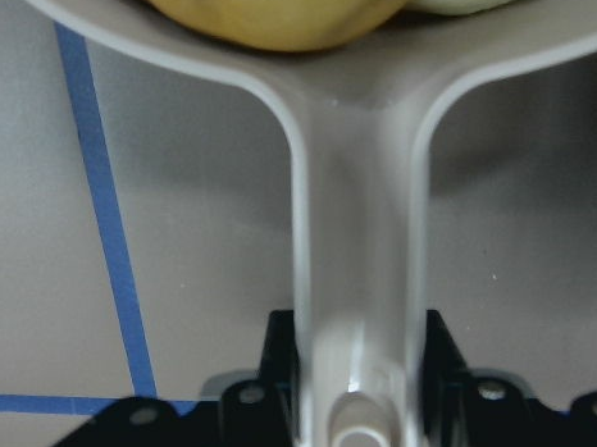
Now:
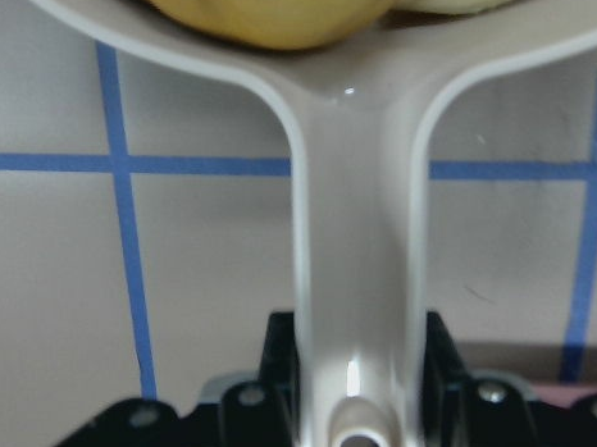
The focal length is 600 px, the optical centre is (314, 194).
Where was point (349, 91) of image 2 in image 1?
moved
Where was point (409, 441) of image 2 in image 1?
moved
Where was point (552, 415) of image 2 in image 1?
on the gripper
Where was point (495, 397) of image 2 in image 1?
on the gripper
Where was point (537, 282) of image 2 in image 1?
out of view
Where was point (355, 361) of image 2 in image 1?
moved
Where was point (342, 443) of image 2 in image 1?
moved
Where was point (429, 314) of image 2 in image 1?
on the gripper
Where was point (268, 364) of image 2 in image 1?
on the gripper
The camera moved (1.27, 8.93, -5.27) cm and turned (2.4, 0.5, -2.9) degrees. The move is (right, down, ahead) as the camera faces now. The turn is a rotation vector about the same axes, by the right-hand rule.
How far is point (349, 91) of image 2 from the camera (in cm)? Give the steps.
In image 1: it moved, so can't triangulate
Depth by eye ~ 15.8 cm
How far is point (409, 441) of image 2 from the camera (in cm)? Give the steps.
In image 1: it moved, so can't triangulate
Depth by eye ~ 14.2 cm
